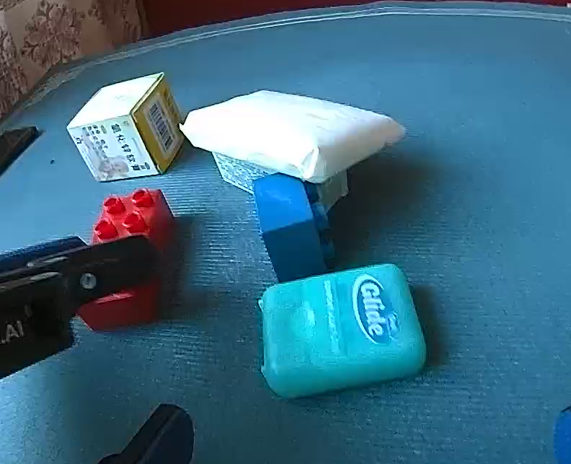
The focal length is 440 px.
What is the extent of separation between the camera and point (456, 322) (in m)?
0.142

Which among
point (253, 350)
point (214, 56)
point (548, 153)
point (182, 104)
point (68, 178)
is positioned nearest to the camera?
point (253, 350)

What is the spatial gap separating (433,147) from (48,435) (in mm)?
221

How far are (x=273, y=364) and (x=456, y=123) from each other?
0.565 feet

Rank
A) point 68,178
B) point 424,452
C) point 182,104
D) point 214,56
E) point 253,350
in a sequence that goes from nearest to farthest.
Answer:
point 424,452
point 253,350
point 68,178
point 182,104
point 214,56

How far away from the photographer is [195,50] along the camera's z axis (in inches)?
16.60

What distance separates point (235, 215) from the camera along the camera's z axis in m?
0.209

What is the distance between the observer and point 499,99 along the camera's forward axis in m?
0.242

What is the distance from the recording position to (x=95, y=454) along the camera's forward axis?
13.6 centimetres

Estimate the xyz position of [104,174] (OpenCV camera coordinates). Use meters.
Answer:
(-0.112, -0.037, 0.255)

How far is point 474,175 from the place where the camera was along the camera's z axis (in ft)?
0.637

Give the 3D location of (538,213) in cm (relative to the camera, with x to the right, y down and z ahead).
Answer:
(10.7, -1.0, 16.8)

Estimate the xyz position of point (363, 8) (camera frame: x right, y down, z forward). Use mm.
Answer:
(72, -239, 425)

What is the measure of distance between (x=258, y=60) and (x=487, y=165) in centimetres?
23.1

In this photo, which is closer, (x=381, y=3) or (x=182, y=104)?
(x=182, y=104)

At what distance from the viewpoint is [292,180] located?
16.7cm

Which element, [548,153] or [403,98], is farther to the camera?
[403,98]

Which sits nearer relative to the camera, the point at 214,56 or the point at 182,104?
the point at 182,104

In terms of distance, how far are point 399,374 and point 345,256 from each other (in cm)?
5.9

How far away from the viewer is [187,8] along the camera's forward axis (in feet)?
3.523

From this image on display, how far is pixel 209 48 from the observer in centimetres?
41.5

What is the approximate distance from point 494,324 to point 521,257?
34mm

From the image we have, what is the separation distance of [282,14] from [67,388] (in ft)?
1.414
